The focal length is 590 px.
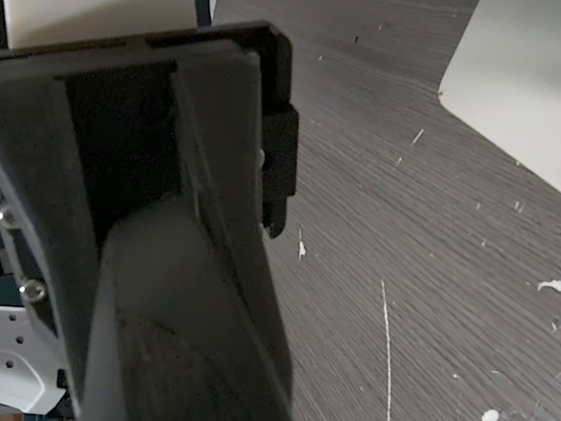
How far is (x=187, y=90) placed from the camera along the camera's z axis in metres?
0.131

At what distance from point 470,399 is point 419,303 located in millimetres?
54

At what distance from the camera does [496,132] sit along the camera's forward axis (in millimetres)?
265

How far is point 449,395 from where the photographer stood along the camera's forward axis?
276 millimetres

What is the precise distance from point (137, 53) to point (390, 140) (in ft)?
0.744

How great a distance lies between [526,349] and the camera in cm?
24.3

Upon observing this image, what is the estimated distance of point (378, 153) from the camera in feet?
1.159

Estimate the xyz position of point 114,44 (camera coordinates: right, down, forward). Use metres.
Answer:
(-0.042, -0.038, 0.145)

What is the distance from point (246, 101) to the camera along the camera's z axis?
13.4cm

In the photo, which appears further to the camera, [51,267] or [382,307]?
[382,307]

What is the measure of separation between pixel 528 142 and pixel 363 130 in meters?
0.132

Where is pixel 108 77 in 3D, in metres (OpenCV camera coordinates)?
(-0.040, -0.028, 0.133)

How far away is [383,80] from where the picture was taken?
1.167 ft

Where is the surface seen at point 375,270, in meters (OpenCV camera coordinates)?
(0.053, 0.033, 0.340)

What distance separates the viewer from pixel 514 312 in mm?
251

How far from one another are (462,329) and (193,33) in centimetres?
18.7

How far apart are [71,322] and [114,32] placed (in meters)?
0.075

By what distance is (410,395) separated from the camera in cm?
30.0

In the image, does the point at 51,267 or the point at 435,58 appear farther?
the point at 435,58

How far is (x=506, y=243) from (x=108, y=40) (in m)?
0.188
